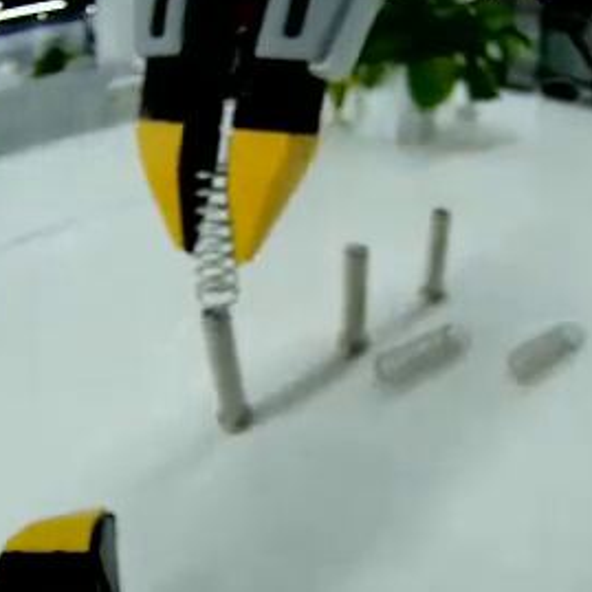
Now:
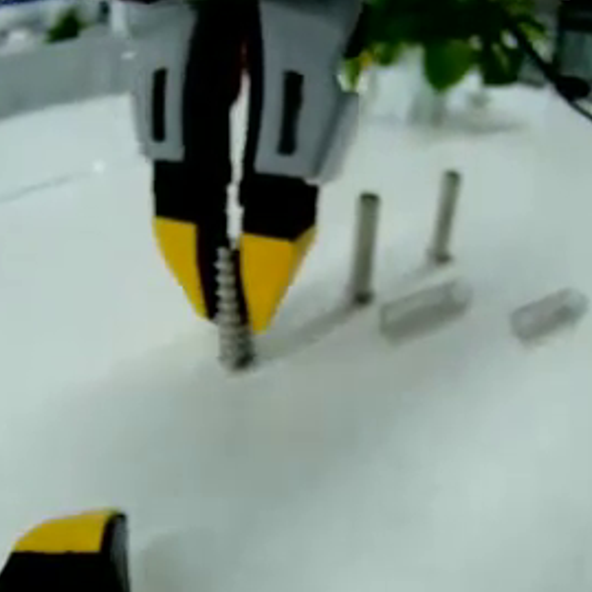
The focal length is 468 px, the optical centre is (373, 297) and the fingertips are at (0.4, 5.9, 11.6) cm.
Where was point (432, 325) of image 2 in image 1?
[429, 372]
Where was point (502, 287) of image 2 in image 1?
[498, 326]
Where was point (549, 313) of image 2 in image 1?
[546, 350]
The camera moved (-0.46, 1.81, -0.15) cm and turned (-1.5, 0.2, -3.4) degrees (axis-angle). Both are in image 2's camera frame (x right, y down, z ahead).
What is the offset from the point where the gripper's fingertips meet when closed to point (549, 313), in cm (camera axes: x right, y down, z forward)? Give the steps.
Same point in image 1: (546, 350)
Lens distortion: small
With the camera's turn undone = (546, 350) rotated by (1.5, -0.2, 3.4) degrees = (541, 348)
Parallax in y = 348 - 313 = 35 px
Pixels from centre = 348 - 297 = 51 px
Depth = (focal length · move down - pixels from centre · move ahead) / parallax = (468 · 1.81 - 51 · (-0.15)) / 35 = (847.08 - (-7.65)) / 35 = 854.73 / 35 = 24.4 cm
Right of the camera ≈ 9.6 cm
Down from the camera ≈ 0.9 cm
From the fingertips = (right, down, depth) - fingertips = (9.6, 0.9, 24.4) - (0.4, 5.9, 11.6) = (9.2, -5.0, 12.8) cm
Is that point where the fingertips would close? no
